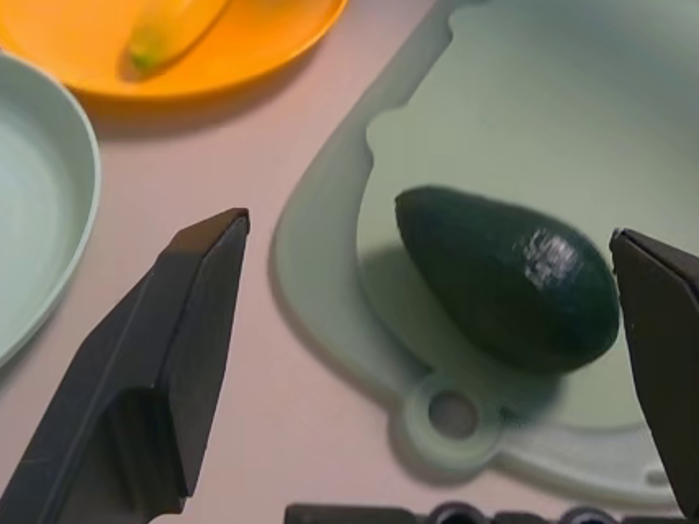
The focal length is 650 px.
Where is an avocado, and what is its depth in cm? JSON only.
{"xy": [524, 284], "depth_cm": 21.8}
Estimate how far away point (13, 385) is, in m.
0.252
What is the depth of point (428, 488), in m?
0.233
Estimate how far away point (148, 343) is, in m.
0.084
